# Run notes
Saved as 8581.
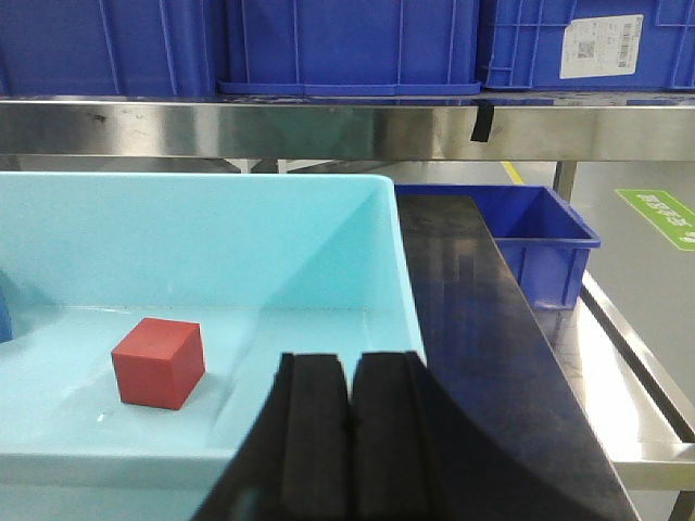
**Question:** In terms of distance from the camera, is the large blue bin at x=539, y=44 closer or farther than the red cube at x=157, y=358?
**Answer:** Farther

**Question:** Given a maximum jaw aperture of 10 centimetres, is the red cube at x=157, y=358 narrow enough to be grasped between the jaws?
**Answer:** Yes

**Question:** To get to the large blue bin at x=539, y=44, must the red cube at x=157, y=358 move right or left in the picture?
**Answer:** Right

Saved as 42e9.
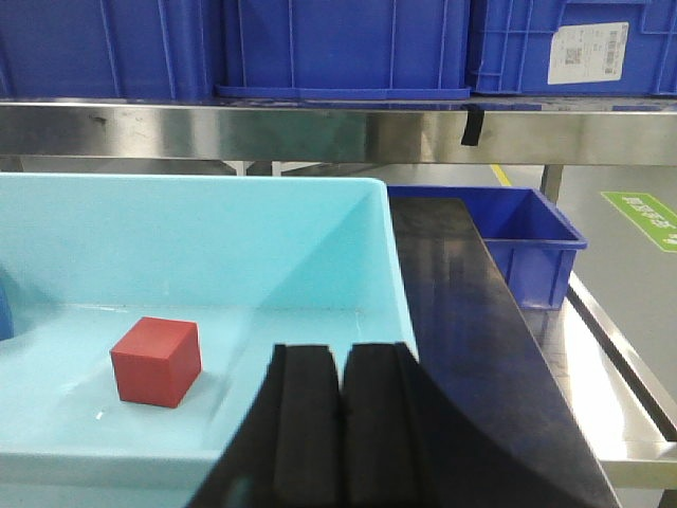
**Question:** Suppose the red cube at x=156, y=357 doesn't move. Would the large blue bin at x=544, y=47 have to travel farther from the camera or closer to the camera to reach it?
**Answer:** Closer

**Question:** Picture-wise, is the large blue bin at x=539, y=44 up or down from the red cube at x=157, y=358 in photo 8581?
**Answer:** Up

